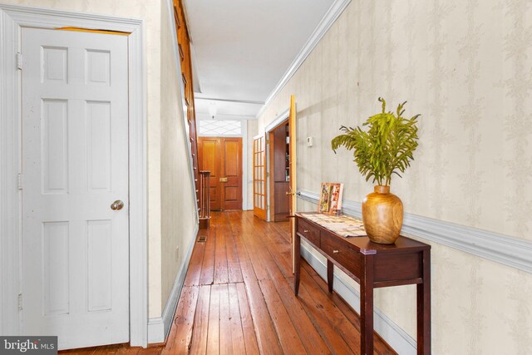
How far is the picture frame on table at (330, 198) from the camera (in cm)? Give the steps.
Edges: (330, 182), (330, 214)
True size ~ 29.3 cm
Apparent size = 214 - 182 = 32 px
Focal length ~ 250 px
Depth = focal length * true size / apparent size = 250 * 29.3 / 32 = 228.9 cm
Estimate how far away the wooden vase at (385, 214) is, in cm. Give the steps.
Edges: (383, 185), (383, 244)
True size ~ 30.9 cm
Apparent size = 244 - 185 = 59 px
Depth = focal length * true size / apparent size = 250 * 30.9 / 59 = 130.9 cm
